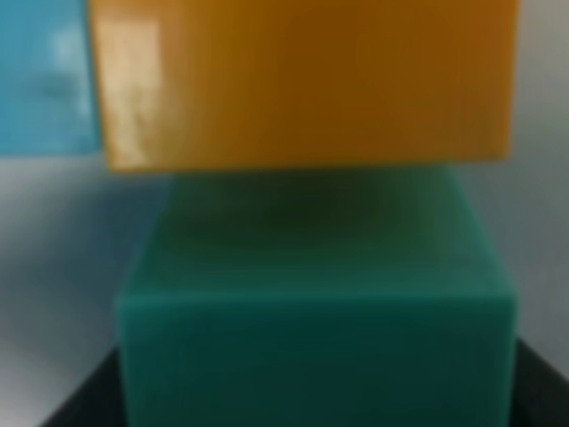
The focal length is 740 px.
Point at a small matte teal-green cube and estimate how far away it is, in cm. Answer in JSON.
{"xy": [314, 338], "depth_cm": 7.3}
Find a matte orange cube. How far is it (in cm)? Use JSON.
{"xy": [302, 5], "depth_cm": 6.8}
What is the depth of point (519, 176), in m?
0.11
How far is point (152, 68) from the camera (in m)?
0.07
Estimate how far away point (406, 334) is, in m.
0.07
